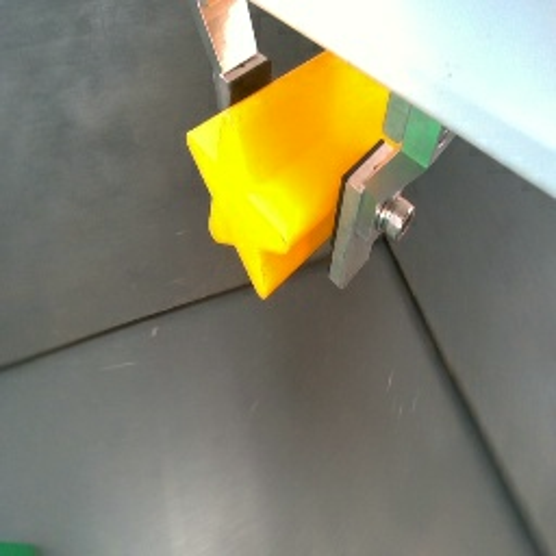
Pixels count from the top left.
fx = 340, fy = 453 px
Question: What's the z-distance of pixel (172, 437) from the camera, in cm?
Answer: 27.7 centimetres

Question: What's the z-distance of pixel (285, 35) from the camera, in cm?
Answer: 30.1 centimetres

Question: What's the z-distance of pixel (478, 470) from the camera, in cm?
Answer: 27.5 centimetres

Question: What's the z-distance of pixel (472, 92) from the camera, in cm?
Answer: 6.1 centimetres

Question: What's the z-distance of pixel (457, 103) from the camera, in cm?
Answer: 6.4 centimetres

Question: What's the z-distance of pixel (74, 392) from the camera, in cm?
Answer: 28.9 centimetres

